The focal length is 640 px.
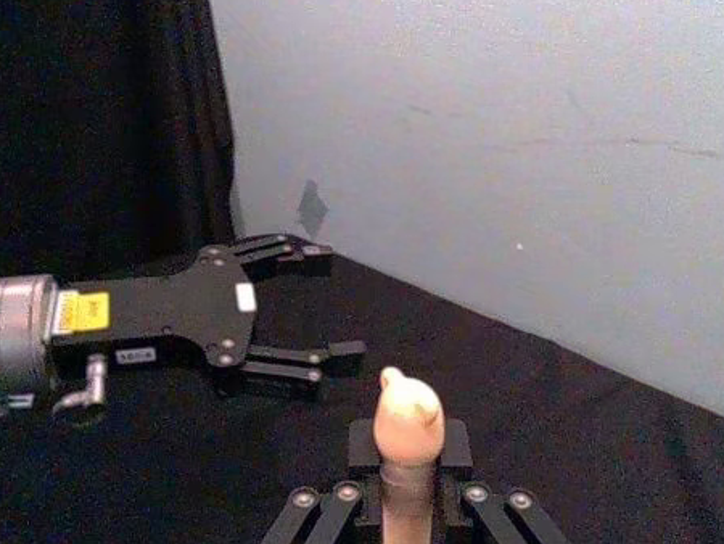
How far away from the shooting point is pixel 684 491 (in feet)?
1.189

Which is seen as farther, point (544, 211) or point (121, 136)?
point (121, 136)

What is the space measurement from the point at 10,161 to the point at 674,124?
2.525ft

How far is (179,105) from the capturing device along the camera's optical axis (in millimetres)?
880

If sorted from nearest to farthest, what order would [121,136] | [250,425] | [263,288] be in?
[250,425], [263,288], [121,136]

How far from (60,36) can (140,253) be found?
1.031 ft

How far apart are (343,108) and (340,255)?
17.9cm

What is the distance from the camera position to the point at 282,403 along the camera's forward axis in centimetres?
48.3

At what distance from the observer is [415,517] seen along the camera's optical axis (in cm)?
15.1

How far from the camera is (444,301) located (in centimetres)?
62.4

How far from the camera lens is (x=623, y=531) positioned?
0.340 metres

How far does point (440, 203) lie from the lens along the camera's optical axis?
61.0 cm

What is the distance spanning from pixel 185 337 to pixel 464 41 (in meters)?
0.359

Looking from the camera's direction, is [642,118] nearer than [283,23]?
Yes

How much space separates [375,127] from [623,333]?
322 mm

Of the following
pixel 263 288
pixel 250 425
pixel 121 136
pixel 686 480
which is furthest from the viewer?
pixel 121 136

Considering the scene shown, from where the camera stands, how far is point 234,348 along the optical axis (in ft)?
1.007

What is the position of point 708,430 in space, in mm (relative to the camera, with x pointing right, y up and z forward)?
(226, -103, 410)

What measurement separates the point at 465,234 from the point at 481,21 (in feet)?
0.624

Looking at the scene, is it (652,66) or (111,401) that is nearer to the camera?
(652,66)

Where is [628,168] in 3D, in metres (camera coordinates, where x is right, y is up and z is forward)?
(0.189, 0.074, 0.441)

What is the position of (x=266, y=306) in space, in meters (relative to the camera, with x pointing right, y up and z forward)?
(-0.098, -0.035, 0.655)

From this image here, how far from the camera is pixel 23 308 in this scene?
295 mm
